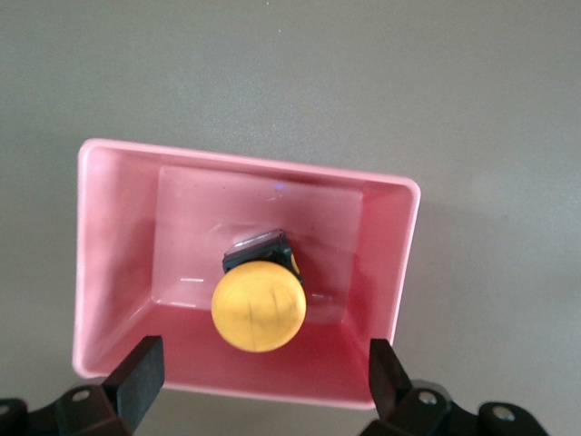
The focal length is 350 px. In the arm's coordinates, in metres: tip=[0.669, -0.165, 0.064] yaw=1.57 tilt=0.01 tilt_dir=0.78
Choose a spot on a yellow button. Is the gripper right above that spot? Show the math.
Yellow button: at (259, 302)
Where the gripper would land: (274, 299)
Offset right in the image ≈ -0.003 m
Offset up in the image ≈ 0.029 m
Image right, in the arm's axes = (cos(yaw), sin(yaw)) = (cos(1.57), sin(1.57)) = (0.001, 1.000)
Image up, in the arm's axes = (-sin(yaw), cos(yaw)) = (-1.000, 0.001)
Move = offset right × image right + offset up × image up = -0.003 × (0.001, 1.000) + 0.029 × (-1.000, 0.001) = (-0.029, -0.003) m
New position = tip + move = (0.669, -0.165) + (-0.029, -0.003) = (0.640, -0.168) m
Distance to move = √((-0.029)² + (-0.003)²) = 0.029 m
Lined up (within 0.02 m)? 0.029 ≥ 0.02, so no
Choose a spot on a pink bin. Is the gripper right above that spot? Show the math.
Pink bin: at (164, 209)
Where the gripper would land: (274, 299)
Offset right in the image ≈ -0.066 m
Offset up in the image ≈ 0.060 m
Image right, in the arm's axes = (cos(yaw), sin(yaw)) = (cos(1.57), sin(1.57)) = (0.001, 1.000)
Image up, in the arm's axes = (-sin(yaw), cos(yaw)) = (-1.000, 0.001)
Move = offset right × image right + offset up × image up = -0.066 × (0.001, 1.000) + 0.060 × (-1.000, 0.001) = (-0.060, -0.066) m
New position = tip + move = (0.669, -0.165) + (-0.060, -0.066) = (0.609, -0.231) m
Distance to move = √((-0.060)² + (-0.066)²) = 0.089 m
Lined up (within 0.02 m)? 0.089 ≥ 0.02, so no
